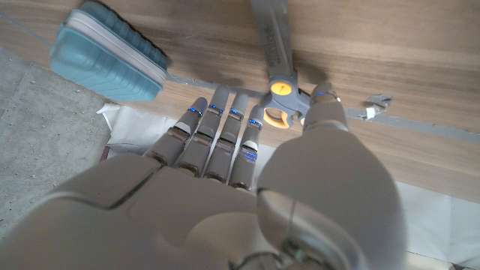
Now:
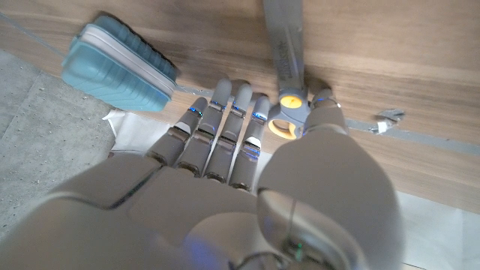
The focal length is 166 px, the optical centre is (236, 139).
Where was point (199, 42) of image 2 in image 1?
[188, 28]
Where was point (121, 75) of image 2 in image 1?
[110, 63]
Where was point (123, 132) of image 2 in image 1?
[118, 125]
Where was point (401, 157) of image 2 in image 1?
[391, 144]
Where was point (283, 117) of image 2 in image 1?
[275, 105]
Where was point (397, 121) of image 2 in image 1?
[385, 107]
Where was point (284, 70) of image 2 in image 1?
[273, 56]
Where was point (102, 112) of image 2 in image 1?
[96, 105]
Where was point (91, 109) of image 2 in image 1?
[85, 102]
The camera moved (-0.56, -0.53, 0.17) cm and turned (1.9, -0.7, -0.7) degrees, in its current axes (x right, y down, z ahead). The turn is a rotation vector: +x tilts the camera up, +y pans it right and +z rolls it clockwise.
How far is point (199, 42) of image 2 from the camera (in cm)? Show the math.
Same point in image 1: (188, 28)
Lens distortion: small, but non-square pixels can throw off triangulation
Depth by eye ≈ 12.8 cm
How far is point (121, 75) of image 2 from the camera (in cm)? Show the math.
Same point in image 1: (110, 63)
Lens distortion: small, but non-square pixels can throw off triangulation
Depth by eye ≈ 13.5 cm
